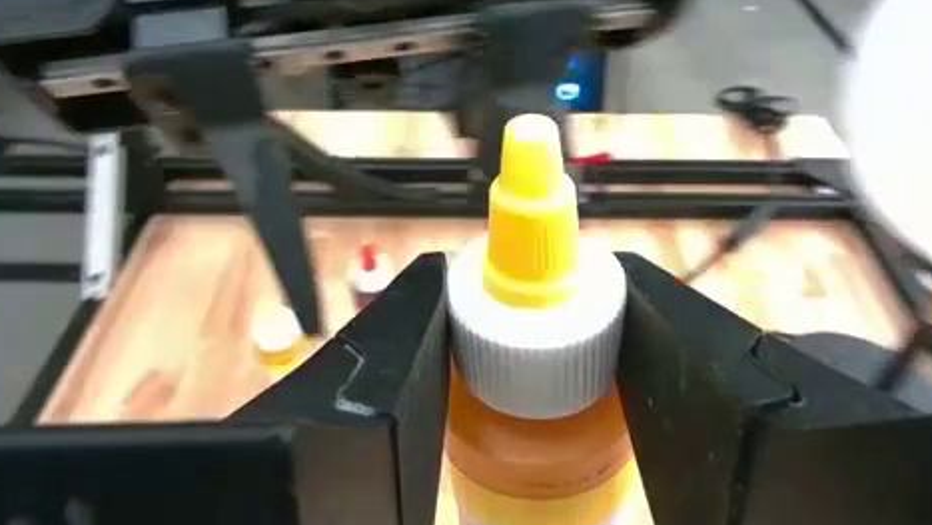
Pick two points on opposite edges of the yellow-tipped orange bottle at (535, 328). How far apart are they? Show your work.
Physical span ≈ 2.3 cm
Opposite edges: (452, 328), (619, 328)
Span in the image = 619 − 452 = 167 px
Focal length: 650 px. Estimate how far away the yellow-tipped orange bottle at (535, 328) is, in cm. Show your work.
Distance = focal length × physical span ÷ span in the image = 650 × 2.3 ÷ 167 = 9.0 cm
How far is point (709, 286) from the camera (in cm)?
60.3
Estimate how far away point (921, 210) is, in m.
0.289
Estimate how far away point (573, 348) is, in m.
0.085
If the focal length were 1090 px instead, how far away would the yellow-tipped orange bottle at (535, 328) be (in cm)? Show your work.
Distance = focal length × physical span ÷ span in the image = 1090 × 2.3 ÷ 167 = 15.0 cm
